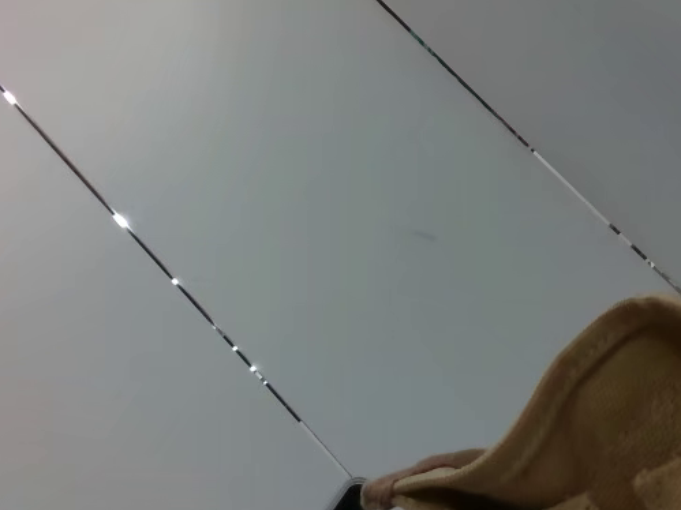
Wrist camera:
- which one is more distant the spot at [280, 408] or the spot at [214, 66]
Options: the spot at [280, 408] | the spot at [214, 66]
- the spot at [214, 66]
